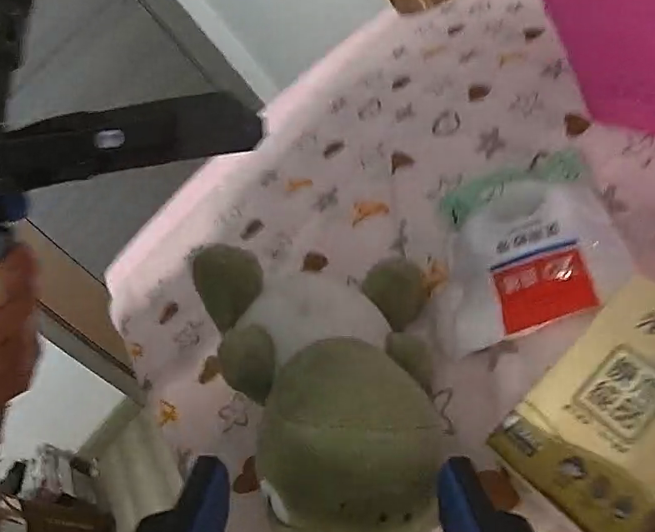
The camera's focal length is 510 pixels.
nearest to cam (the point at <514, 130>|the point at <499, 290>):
The point at <499, 290>
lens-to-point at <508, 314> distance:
18 centimeters
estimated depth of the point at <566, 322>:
17 centimeters
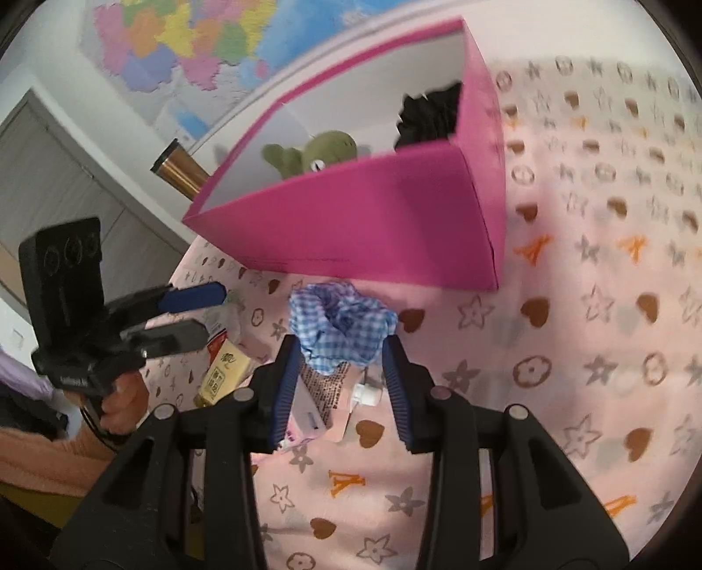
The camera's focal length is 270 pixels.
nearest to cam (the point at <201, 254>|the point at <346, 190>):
The point at <346, 190>
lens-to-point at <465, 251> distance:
12 centimeters
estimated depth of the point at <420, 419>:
7 centimeters
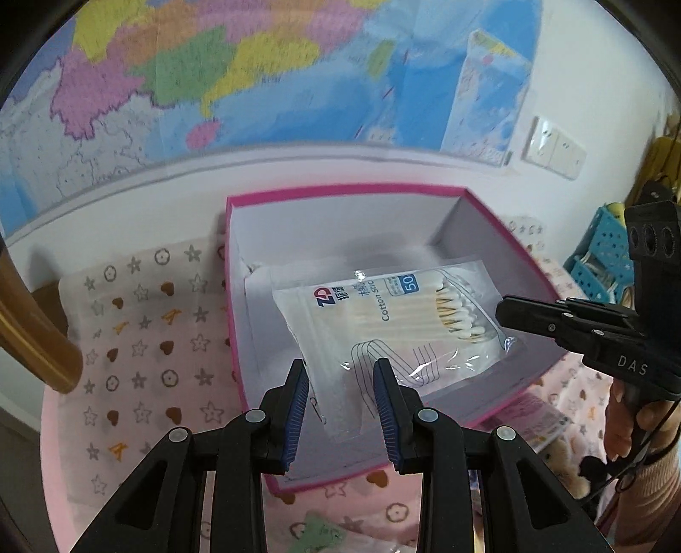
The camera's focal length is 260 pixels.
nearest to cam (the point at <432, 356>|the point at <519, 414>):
The point at <432, 356>
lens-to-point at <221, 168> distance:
22 centimeters
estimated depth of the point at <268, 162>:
24 centimeters
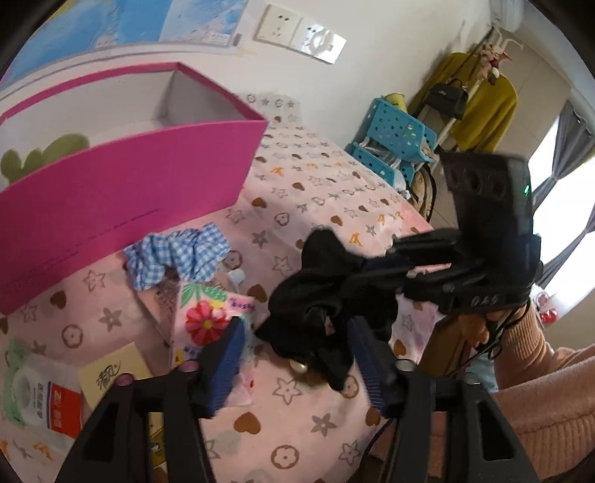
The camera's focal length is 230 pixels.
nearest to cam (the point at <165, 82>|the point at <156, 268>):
The point at <156, 268>
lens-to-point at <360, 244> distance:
29 centimeters
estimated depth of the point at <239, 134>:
18 centimeters
